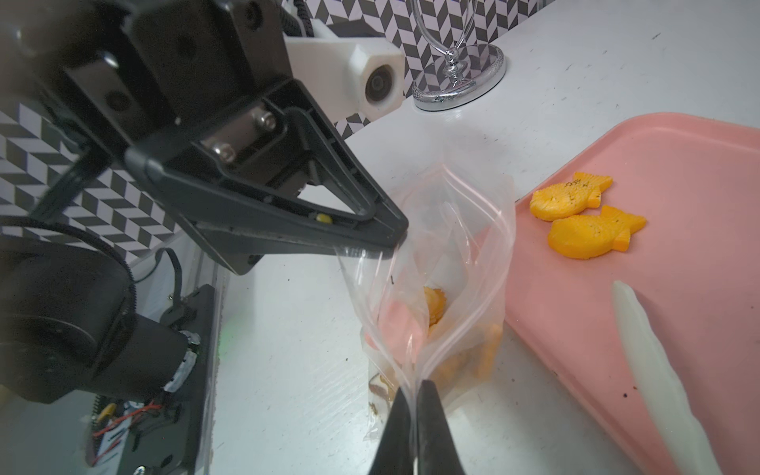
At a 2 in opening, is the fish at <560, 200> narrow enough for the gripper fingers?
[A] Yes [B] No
[A]
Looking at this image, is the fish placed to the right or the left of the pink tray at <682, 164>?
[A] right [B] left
[B]
